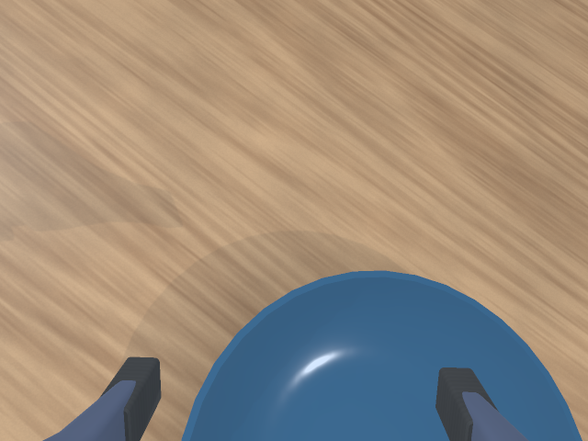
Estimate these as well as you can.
Looking through the camera, point (91,361) is about 213mm away.
The range from the camera to point (158,147) is 256mm.
Measured from the camera, point (28,17) is 272mm away.
